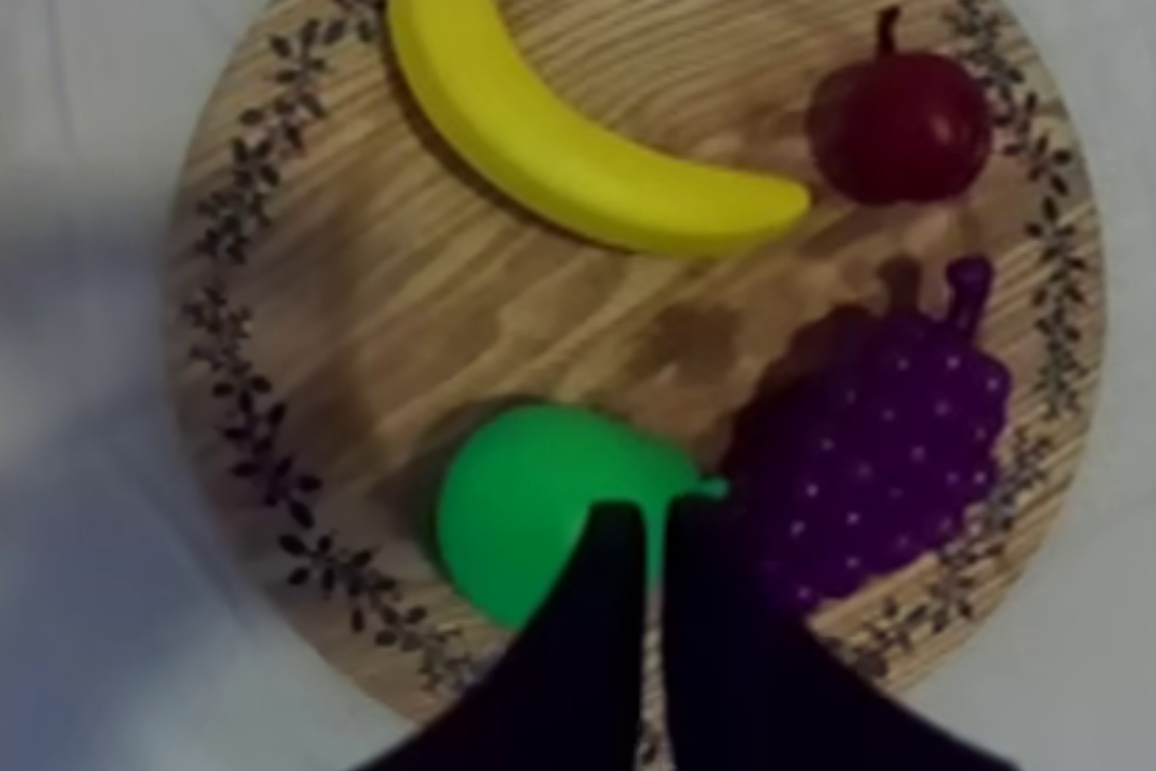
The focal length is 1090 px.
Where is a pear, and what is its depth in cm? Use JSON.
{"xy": [523, 512], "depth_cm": 29.8}
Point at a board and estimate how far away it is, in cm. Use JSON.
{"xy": [386, 291], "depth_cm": 34.1}
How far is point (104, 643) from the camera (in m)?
0.32
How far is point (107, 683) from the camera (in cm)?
32.4
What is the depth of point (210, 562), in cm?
33.2
